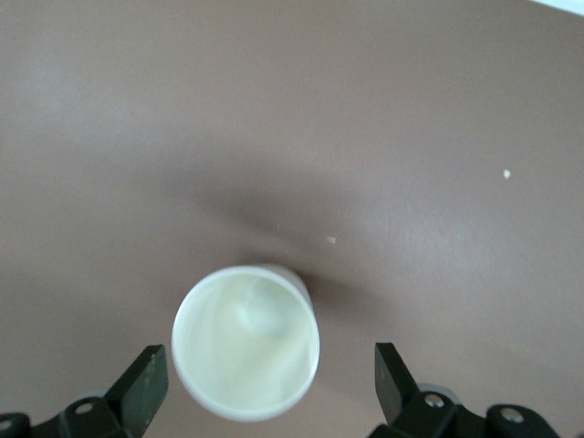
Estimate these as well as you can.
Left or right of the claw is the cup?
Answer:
left
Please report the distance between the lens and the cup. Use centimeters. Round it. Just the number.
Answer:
25
